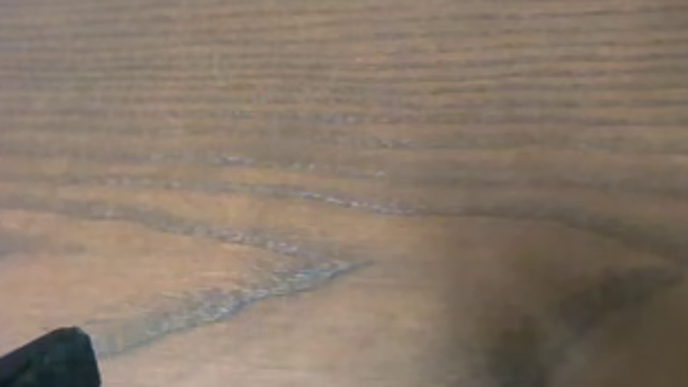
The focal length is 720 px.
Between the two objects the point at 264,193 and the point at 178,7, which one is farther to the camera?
the point at 178,7

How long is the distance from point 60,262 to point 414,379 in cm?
11.3

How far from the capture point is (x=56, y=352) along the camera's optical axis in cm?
9.6

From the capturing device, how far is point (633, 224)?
180mm

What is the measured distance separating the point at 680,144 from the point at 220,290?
0.434ft

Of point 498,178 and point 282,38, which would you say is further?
point 282,38

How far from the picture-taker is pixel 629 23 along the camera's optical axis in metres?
0.199

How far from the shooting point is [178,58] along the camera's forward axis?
24.2 cm

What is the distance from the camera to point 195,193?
222 millimetres

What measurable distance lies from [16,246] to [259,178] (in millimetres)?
79

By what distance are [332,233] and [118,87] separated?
0.094 metres

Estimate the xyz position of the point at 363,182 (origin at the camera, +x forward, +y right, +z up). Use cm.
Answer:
(20.7, 0.6, 0.3)

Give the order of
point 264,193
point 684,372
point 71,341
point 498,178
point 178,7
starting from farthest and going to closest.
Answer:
point 178,7 > point 264,193 > point 498,178 > point 684,372 > point 71,341

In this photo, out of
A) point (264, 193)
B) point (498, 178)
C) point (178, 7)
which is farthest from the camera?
point (178, 7)

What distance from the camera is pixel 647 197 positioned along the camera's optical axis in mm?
181

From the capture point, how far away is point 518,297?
18.3 centimetres

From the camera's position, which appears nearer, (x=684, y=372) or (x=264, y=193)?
(x=684, y=372)

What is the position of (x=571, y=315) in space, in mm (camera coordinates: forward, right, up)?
(177, 57, -30)

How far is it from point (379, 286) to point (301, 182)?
1.55 inches

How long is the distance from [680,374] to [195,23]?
0.182m

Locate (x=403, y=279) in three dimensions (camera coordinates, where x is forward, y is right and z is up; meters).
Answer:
(0.194, 0.016, -0.023)

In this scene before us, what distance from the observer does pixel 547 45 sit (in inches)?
8.03

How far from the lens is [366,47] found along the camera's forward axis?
0.223 m
